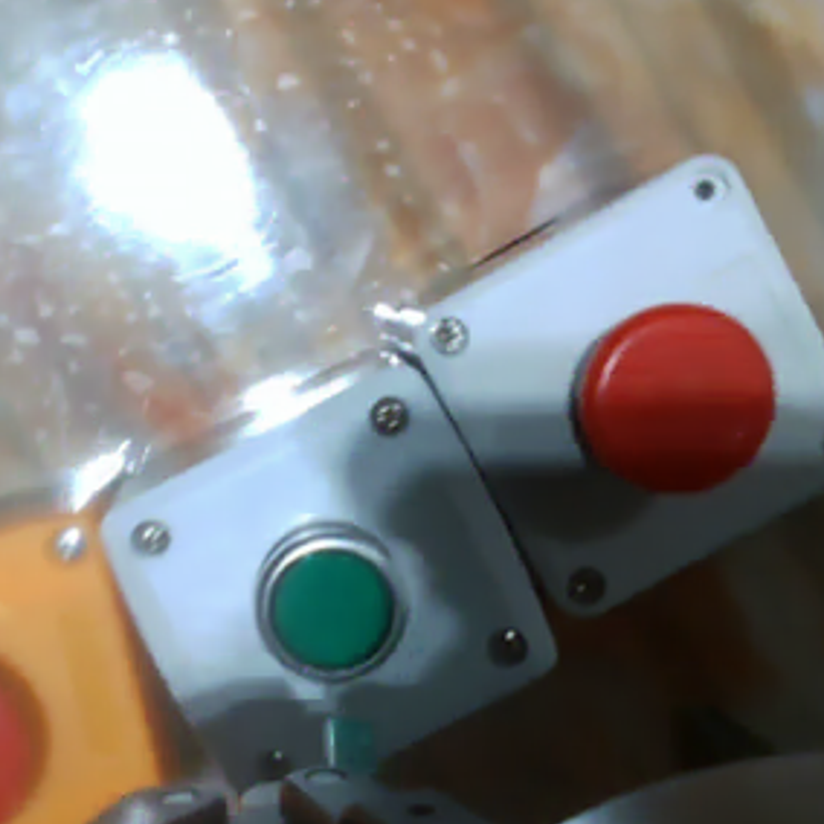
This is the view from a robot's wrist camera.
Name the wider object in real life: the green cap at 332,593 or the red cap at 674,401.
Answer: the red cap
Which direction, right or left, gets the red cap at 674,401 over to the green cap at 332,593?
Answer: left
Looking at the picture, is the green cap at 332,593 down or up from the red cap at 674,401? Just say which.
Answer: down
